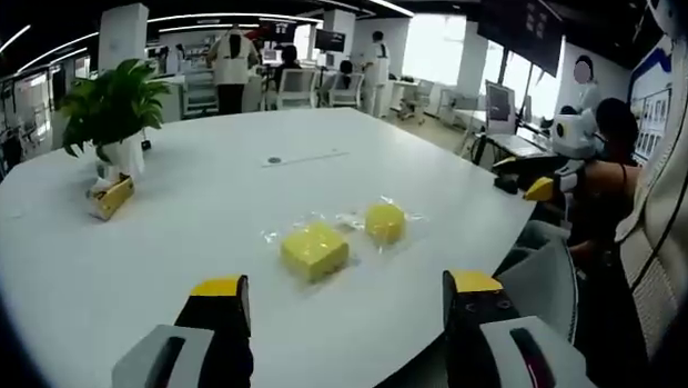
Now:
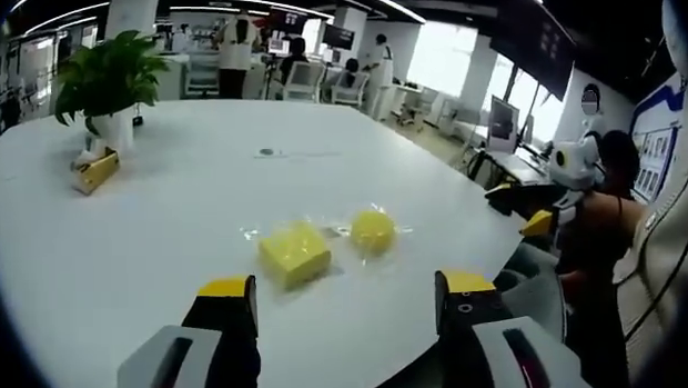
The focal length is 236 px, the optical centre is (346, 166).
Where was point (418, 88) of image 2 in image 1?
[415, 81]
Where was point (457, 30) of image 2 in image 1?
[446, 19]
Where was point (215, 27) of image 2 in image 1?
[207, 44]
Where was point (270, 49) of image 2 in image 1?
[263, 60]
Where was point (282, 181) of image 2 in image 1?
[293, 185]
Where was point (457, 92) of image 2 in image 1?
[454, 81]
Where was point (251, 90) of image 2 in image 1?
[250, 103]
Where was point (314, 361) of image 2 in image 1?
[342, 348]
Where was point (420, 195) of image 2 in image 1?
[426, 184]
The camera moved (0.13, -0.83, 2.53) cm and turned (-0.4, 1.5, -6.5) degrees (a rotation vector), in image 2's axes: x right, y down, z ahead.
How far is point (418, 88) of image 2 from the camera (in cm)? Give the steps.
Match in image 1: (415, 81)
Lens distortion: small
Corrected for the turn = (415, 81) rotated by (0.4, -1.5, 6.5) degrees = (418, 88)
Shift in x = 418 - 418 = 0 px, too small to triangulate
Estimated depth ~ 489.4 cm
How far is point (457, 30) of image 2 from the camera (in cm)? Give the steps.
Match in image 1: (446, 19)
Lens distortion: too large to triangulate
Estimated depth ~ 436.3 cm
